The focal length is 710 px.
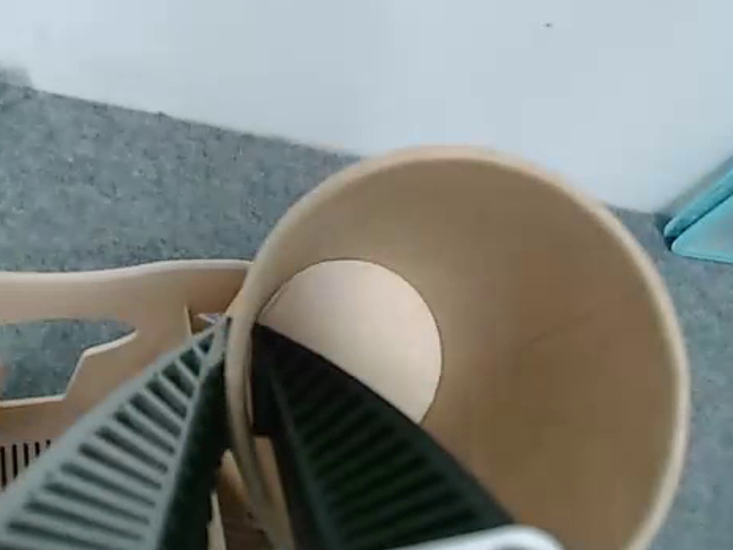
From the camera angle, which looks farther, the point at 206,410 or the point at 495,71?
the point at 495,71

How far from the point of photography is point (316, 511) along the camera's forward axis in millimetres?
90

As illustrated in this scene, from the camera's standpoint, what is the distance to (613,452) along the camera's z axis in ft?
0.507

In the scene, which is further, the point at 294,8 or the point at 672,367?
the point at 294,8

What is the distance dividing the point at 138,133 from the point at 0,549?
1.112ft

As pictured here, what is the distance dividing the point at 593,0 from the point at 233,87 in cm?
18.4

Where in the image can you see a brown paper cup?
(495, 345)

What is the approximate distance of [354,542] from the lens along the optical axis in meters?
0.085

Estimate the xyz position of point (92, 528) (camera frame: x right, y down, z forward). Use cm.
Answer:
(-3.2, 3.0, 8.3)

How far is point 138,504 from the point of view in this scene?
0.283 feet

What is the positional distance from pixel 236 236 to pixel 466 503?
0.317 metres

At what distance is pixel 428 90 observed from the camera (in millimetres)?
382

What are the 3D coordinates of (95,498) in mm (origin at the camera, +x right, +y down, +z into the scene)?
(-33, 27, 86)

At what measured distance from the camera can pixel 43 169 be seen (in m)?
0.362

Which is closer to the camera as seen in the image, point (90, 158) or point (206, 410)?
point (206, 410)

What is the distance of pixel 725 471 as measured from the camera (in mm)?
428

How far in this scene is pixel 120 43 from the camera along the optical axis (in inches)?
13.75

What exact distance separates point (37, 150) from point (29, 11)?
0.071 metres
